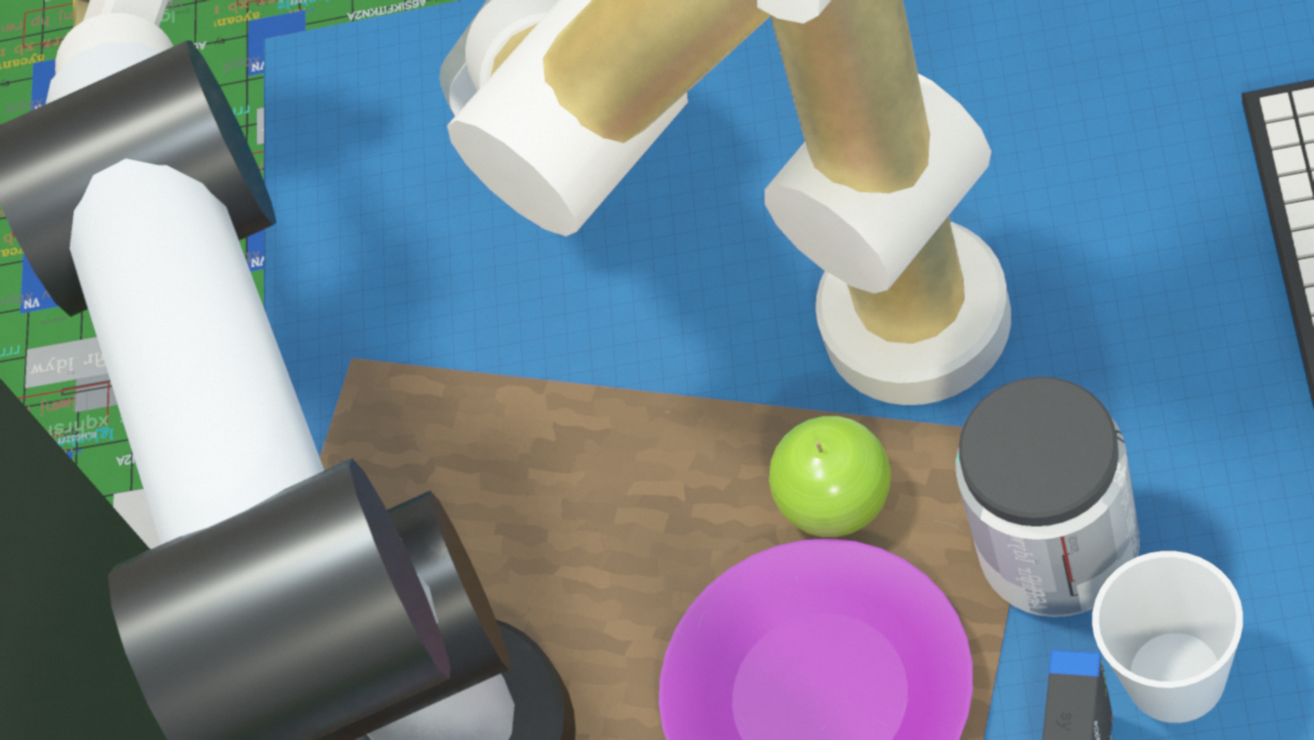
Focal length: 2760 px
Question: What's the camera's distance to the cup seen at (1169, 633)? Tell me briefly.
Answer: Maybe 1.5 meters.

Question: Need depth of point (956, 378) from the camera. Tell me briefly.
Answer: Its depth is about 1.6 meters.

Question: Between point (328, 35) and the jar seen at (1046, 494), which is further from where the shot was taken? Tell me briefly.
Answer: Point (328, 35) is more distant.

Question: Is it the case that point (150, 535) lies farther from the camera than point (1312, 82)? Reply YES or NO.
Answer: YES.

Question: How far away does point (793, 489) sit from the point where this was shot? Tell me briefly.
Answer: Maybe 1.5 meters.

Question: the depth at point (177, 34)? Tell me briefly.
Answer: It's roughly 2.9 meters from the lens.

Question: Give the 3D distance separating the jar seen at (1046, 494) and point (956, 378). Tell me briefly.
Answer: Around 0.2 meters.

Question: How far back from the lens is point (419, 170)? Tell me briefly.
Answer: 1.8 meters.

